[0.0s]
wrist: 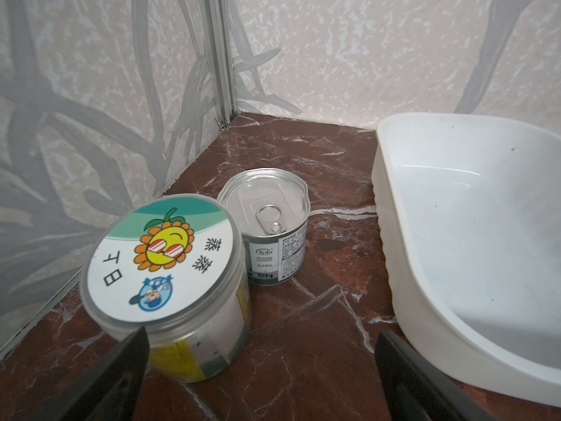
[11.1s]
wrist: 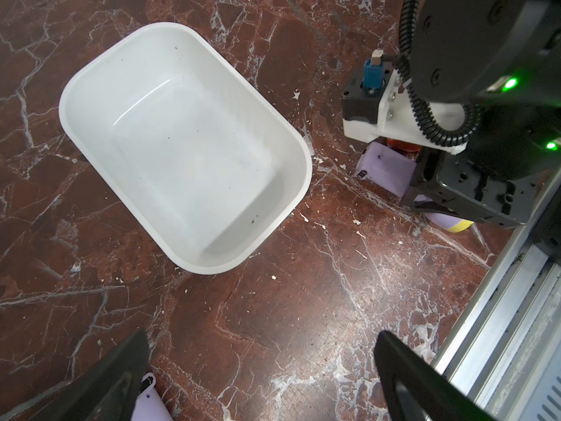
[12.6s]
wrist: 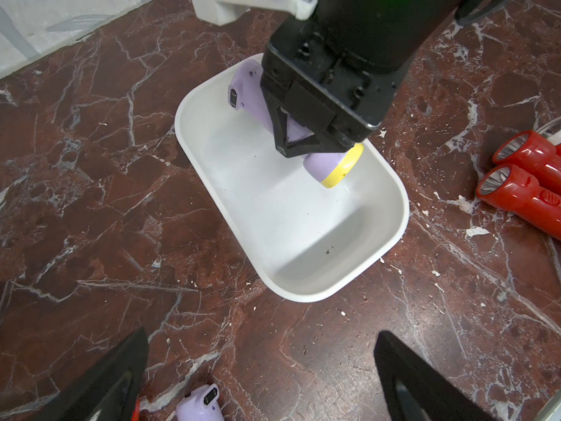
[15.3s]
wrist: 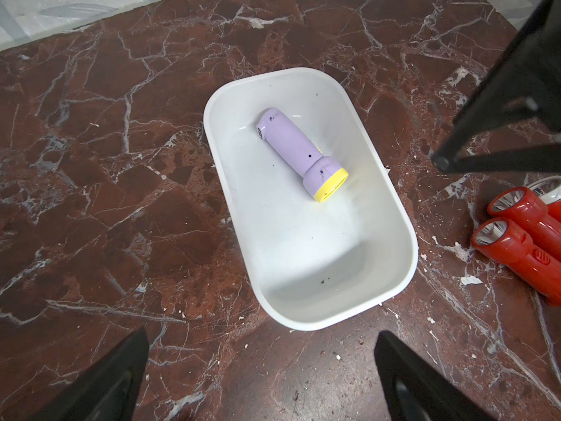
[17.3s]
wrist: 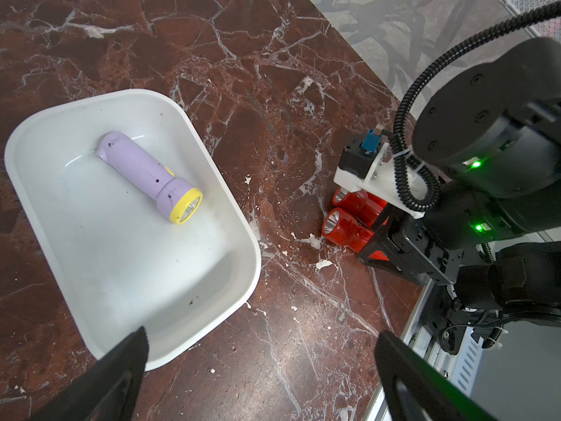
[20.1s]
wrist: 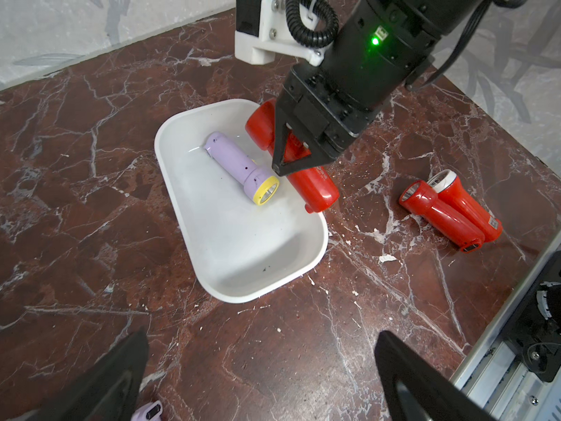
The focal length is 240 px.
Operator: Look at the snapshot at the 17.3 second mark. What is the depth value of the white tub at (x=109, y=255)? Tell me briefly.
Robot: That's 24.4 centimeters.
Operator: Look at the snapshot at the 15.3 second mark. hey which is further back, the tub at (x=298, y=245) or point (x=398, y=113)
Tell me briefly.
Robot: Point (x=398, y=113), it's more distant.
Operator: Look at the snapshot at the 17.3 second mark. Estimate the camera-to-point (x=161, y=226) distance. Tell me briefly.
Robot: I'd estimate 27.4 centimeters.
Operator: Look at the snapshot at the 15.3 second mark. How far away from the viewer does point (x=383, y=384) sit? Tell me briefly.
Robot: Somewhere near 9.4 centimeters.
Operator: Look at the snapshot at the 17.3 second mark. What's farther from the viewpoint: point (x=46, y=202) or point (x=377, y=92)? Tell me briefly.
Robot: I think point (x=377, y=92).
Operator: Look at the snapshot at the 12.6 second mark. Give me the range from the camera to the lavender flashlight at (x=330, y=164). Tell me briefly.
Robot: I'd estimate 19.9 centimeters.
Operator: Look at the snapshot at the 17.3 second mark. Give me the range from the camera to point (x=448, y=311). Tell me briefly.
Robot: Maybe 39.1 centimeters.
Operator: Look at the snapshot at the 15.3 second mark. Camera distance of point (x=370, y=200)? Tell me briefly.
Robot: Close to 27.7 centimeters.
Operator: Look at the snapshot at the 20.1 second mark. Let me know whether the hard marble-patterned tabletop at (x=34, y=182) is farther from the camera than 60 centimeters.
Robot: No.
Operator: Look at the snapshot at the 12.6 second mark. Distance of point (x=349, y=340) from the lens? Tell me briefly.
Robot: It's 26.2 centimeters away.
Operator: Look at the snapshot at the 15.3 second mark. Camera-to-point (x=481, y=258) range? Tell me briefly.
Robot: The camera is 32.2 centimeters from point (x=481, y=258).
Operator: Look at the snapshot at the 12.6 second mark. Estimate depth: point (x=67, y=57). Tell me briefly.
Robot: Point (x=67, y=57) sits about 33.2 centimeters away.
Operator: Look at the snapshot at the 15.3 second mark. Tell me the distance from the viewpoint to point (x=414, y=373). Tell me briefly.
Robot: Roughly 7.5 centimeters.
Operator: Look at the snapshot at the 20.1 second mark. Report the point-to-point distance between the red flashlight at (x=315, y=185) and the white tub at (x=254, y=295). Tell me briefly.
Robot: It comes to 12.6 centimeters.
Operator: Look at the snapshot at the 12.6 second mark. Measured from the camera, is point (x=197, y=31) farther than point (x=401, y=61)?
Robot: Yes.
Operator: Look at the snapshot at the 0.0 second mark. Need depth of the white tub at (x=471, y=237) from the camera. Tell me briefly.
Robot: Roughly 24.6 centimeters from the viewpoint.
